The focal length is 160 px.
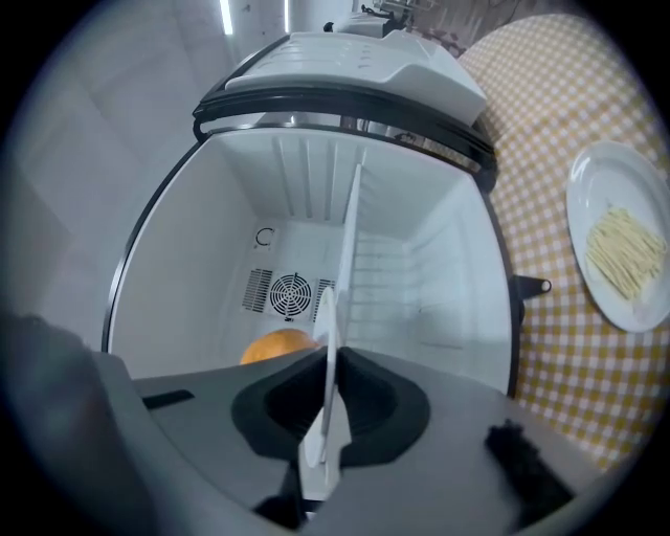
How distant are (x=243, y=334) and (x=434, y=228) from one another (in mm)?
423

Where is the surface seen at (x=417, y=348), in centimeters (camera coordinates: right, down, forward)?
(15.5, 15.5, 26.7)

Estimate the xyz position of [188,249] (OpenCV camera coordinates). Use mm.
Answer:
(-209, -25, 176)

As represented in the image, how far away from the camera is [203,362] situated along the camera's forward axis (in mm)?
193

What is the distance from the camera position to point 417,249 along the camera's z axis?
1.079 feet

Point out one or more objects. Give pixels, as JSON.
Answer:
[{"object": "wire shelf", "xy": [350, 240]}, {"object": "orange food", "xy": [274, 345]}, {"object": "checked tablecloth", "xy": [544, 303]}, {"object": "plate", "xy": [332, 398]}]

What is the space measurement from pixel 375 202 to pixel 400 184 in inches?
2.28

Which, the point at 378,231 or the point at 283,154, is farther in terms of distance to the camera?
the point at 378,231

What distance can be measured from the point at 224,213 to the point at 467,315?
0.410 m

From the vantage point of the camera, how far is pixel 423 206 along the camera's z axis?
26.3 cm

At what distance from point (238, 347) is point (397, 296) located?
34.1 centimetres

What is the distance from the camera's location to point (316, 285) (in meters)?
0.314

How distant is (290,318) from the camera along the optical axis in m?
0.288

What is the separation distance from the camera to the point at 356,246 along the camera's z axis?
356mm

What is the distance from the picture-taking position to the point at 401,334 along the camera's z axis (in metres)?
0.296

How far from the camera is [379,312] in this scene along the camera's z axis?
31.2cm

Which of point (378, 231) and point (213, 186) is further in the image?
point (378, 231)

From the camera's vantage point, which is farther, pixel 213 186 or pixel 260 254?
pixel 260 254
